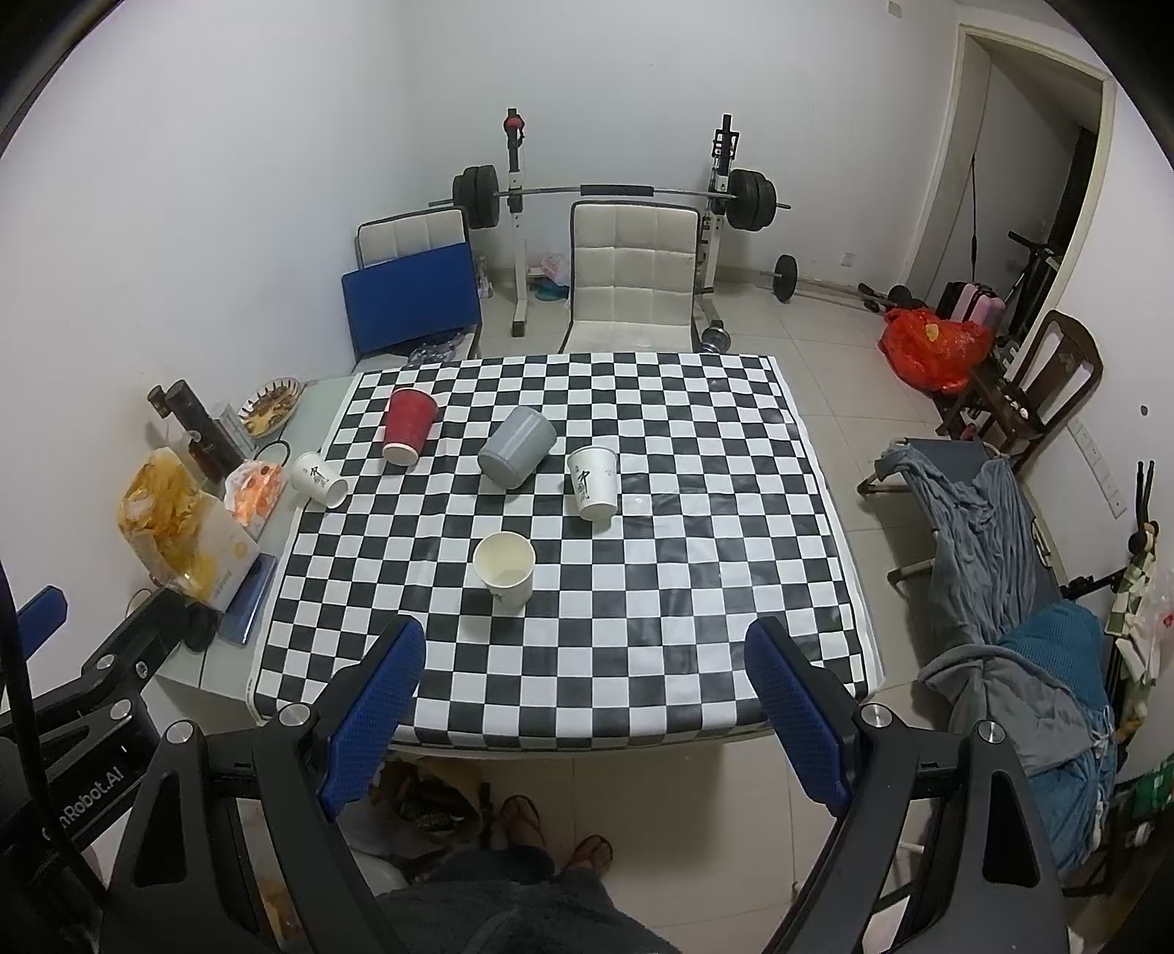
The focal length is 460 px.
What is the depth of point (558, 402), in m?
0.796
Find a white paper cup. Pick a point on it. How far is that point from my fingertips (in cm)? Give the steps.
Where the fingertips would meet: pixel (587, 623), depth ≈ 12.9 cm
White paper cup: pixel (503, 569), depth ≈ 52.5 cm
Ahead = object depth − fingertip depth = 52.5 − 12.9 = 39.6 cm
Right of the fingertips ≈ -9.5 cm
Down from the fingertips ≈ 4.8 cm
Distance = √(ahead² + right² + down²) = √(39.6² + (-9.5)² + 4.8²) = 41.0 cm
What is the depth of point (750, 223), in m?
1.762
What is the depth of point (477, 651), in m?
0.542
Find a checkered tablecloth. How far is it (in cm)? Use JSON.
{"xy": [660, 661], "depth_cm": 53.3}
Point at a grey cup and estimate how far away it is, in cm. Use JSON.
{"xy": [516, 446], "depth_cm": 64.2}
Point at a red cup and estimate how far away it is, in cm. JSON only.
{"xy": [408, 428], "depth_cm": 68.7}
